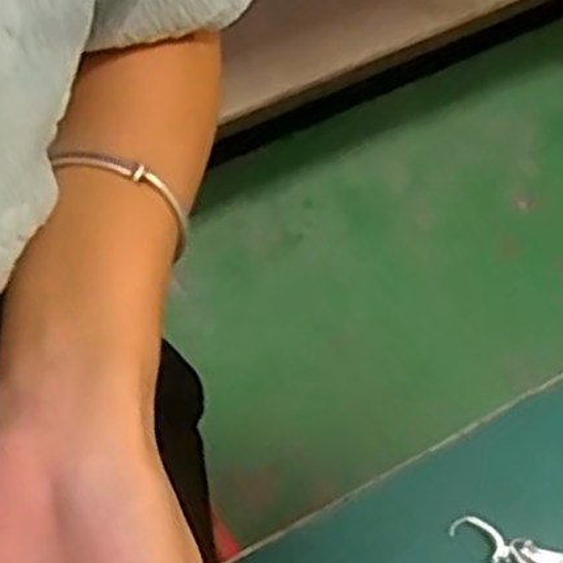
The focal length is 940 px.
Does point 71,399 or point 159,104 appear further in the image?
point 159,104

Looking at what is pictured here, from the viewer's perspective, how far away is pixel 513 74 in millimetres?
1363

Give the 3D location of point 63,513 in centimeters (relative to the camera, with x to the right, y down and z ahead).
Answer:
(-6.2, 6.6, 26.6)

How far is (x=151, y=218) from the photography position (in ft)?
1.090

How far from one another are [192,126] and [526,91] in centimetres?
108.1

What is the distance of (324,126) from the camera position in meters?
1.320

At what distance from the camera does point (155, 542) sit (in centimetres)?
25.8

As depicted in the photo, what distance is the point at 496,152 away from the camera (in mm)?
1302

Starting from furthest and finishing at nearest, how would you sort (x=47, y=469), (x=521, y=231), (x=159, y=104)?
(x=521, y=231)
(x=159, y=104)
(x=47, y=469)

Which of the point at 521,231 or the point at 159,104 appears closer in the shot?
the point at 159,104

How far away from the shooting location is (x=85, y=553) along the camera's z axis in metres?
0.262

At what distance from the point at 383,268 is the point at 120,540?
3.176 ft

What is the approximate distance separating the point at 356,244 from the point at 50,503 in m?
0.971

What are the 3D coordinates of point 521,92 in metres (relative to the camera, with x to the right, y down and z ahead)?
(0.340, -0.267, 1.353)

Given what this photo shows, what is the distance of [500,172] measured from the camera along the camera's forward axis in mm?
1291

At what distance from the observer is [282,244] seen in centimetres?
124.2

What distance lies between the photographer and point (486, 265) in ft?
3.967

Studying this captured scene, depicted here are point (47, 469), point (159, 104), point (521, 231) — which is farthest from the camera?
point (521, 231)

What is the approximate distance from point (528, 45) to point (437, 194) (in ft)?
0.971

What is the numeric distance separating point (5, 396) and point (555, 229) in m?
1.065

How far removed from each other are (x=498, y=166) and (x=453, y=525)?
1.013m

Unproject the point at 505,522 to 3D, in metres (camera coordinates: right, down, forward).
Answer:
(0.080, 0.086, 0.337)

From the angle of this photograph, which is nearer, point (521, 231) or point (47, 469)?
point (47, 469)
